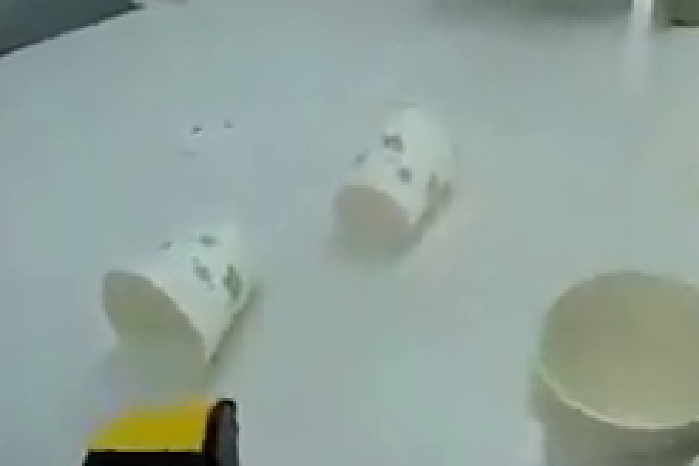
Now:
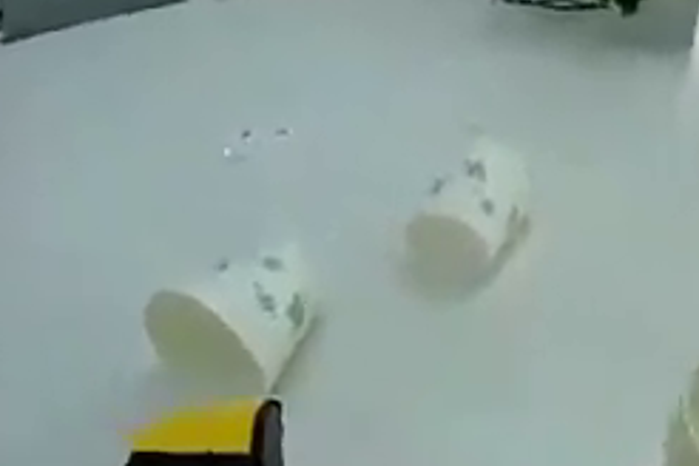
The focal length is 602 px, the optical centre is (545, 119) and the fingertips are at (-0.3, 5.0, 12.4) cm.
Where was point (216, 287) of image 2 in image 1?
[161, 265]
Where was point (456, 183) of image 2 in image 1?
[373, 154]
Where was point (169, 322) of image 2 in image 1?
[123, 302]
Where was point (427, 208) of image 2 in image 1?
[351, 180]
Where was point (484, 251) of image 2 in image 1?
[405, 218]
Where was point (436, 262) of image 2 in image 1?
[363, 231]
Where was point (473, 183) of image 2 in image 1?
[389, 153]
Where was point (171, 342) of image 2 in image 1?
[127, 322]
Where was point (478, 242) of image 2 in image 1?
[399, 210]
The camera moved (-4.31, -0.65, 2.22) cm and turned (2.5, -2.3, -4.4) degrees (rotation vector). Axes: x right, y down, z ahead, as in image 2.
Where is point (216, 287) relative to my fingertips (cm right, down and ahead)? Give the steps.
In image 1: (161, 265)
Lens distortion: too large to triangulate
Estimated depth: about 23.9 cm
Right of the camera: about -15.1 cm
Down from the camera: about 7.7 cm
From the fingertips = (right, down, depth) - fingertips = (-15.1, 7.7, 23.9) - (-0.3, 5.0, 12.4) = (-14.8, 2.7, 11.5) cm
Between the fingers? no
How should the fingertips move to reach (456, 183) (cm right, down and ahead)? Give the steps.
In image 1: (373, 154)
Lens distortion: small
With the camera's turn undone = (373, 154) rotated by (-2.5, 2.3, 4.4) degrees = (395, 168)
Disparity in x = 395 - 456 = -61 px
Pixels from centre = 395 - 545 = -150 px
Depth = (focal length * move right - pixels from centre * move ahead) / disparity = (602 * (-4.31) - (-150) * 2.22) / (-61) = (-2594.62 - (-333)) / (-61) = -2261.62 / (-61) = 37.1 cm
Right of the camera = (x - centre x) * depth / focal length = (456 - 545) * 37.1 / 602 = -5.5 cm
Down from the camera = (y - centre y) * depth / focal length = (183 - 119) * 37.1 / 602 = 3.9 cm
From the fingertips = (right, down, depth) - fingertips = (-5.5, 3.9, 37.1) - (-0.3, 5.0, 12.4) = (-5.2, -1.1, 24.7) cm
Between the fingers? no
